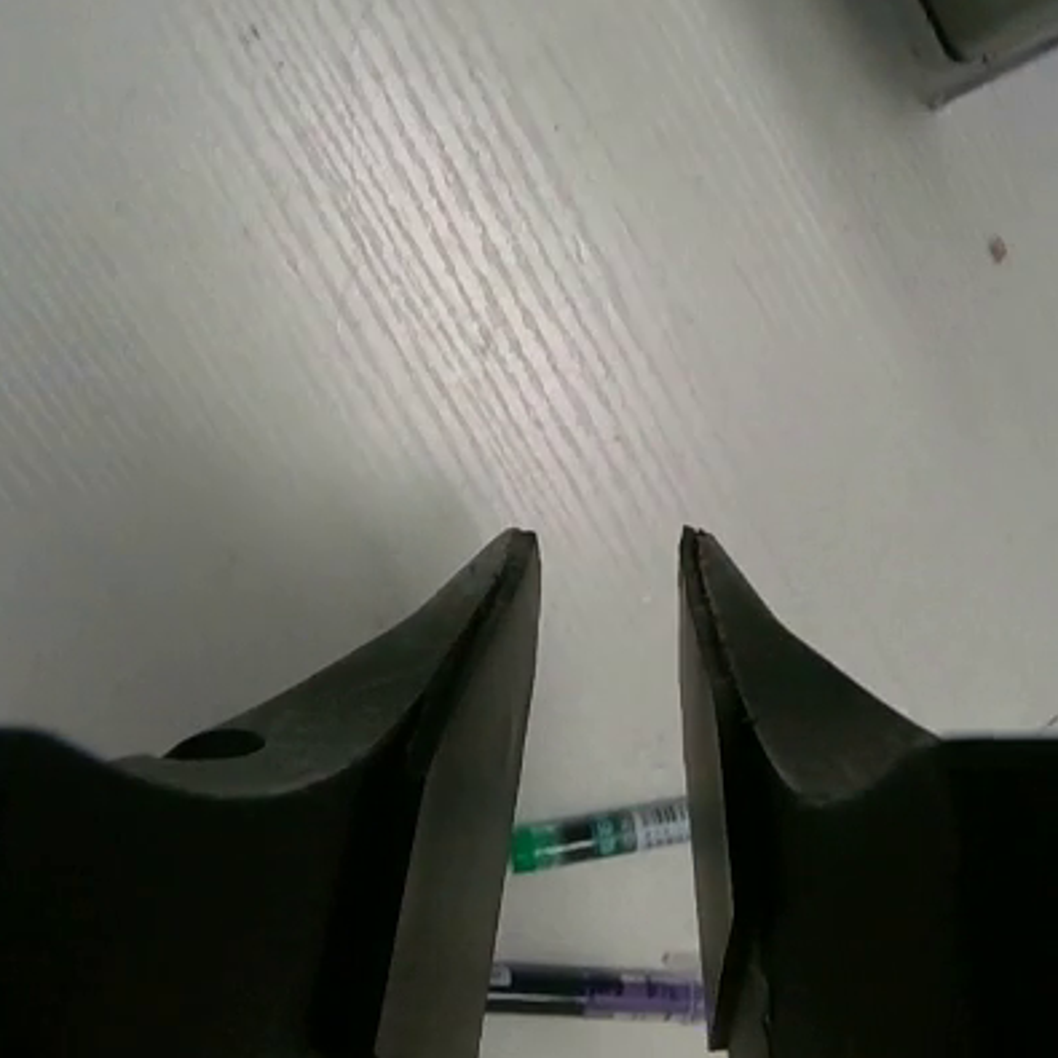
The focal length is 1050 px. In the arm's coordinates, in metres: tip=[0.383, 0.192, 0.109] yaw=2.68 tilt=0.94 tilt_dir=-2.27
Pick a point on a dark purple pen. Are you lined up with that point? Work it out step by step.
Dark purple pen: at (585, 989)
Spot straight below the gripper: (496, 520)
Gap right in the picture ≈ 0.021 m
Gap up in the picture ≈ -0.110 m
Picture right, in the arm's axes = (cos(yaw), sin(yaw)) = (cos(2.68), sin(2.68)) = (-0.895, 0.445)
Picture up, in the arm's axes = (-sin(yaw), cos(yaw)) = (-0.445, -0.895)
Move = gap right × picture right + gap up × picture up = 0.021 × (-0.895, 0.445) + (-0.110) × (-0.445, -0.895) = (0.030, 0.108) m
Target = tip + move = (0.383, 0.192) + (0.030, 0.108) = (0.413, 0.300) m
Distance to move = √(0.030² + 0.108²) = 0.112 m
Lined up (within 0.02 m)? 0.112 ≥ 0.02, so no
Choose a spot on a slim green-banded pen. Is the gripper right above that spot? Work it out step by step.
Slim green-banded pen: at (598, 834)
Spot straight below the gripper: (496, 520)
Gap right in the picture ≈ 0.024 m
Gap up in the picture ≈ -0.073 m
Picture right, in the arm's axes = (cos(yaw), sin(yaw)) = (cos(2.68), sin(2.68)) = (-0.895, 0.445)
Picture up, in the arm's axes = (-sin(yaw), cos(yaw)) = (-0.445, -0.895)
Move = gap right × picture right + gap up × picture up = 0.024 × (-0.895, 0.445) + (-0.073) × (-0.445, -0.895) = (0.011, 0.076) m
Target = tip + move = (0.383, 0.192) + (0.011, 0.076) = (0.394, 0.268) m
Distance to move = √(0.011² + 0.076²) = 0.077 m
Lined up (within 0.02 m)? 0.077 ≥ 0.02, so no
